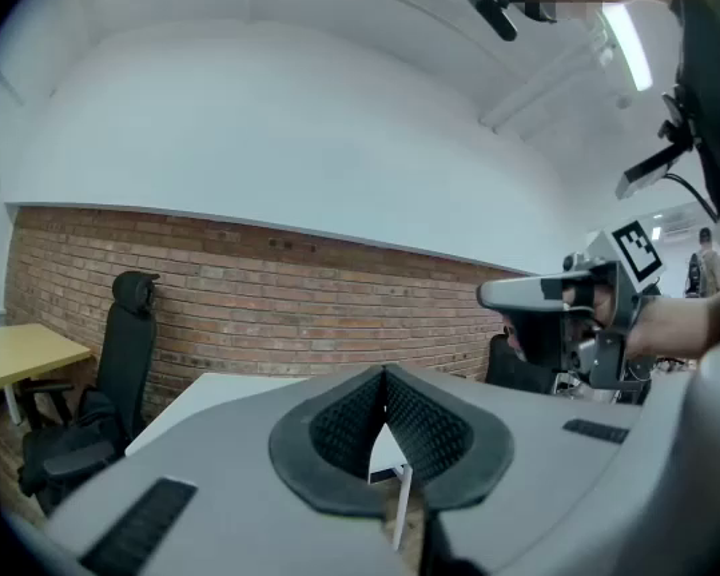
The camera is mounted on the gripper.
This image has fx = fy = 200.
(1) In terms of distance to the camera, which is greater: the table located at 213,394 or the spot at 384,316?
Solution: The spot at 384,316 is the more distant one.
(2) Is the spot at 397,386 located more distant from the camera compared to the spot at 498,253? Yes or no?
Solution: No
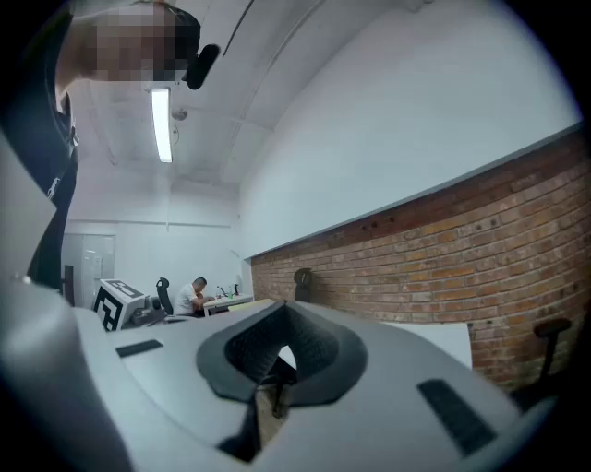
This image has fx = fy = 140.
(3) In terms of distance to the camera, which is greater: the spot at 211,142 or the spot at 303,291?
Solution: The spot at 211,142 is the more distant one.
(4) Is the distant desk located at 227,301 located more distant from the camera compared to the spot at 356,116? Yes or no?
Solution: Yes
